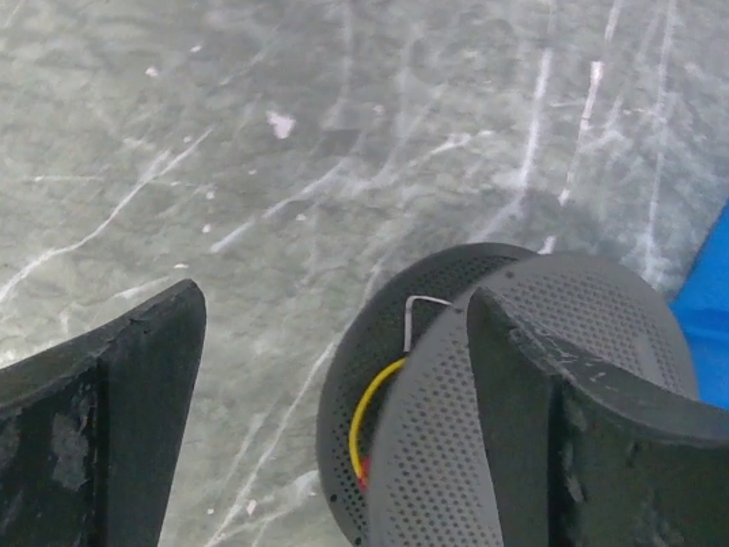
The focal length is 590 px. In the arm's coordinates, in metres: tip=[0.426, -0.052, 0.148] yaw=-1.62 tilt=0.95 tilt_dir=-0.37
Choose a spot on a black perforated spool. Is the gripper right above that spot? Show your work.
Black perforated spool: pixel (447, 274)
Spot straight below the gripper: (225, 258)
Offset right in the picture: about 0.121 m
Offset up in the picture: about -0.011 m
Picture right, in the arm's axes = (cos(yaw), sin(yaw)) = (cos(-1.62), sin(-1.62)) = (-0.049, -0.999)
Picture up, in the arm's axes = (-sin(yaw), cos(yaw)) = (0.999, -0.049)
Move = offset right * picture right + offset up * picture up = 0.121 * (-0.049, -0.999) + (-0.011) * (0.999, -0.049) = (-0.017, -0.120) m
Target = tip + move = (0.426, -0.052) + (-0.017, -0.120) = (0.409, -0.172) m
Length of the move = sqrt((-0.017)^2 + (-0.120)^2) = 0.121 m
Lined up (within 0.02 m)? 0.121 >= 0.02, so no
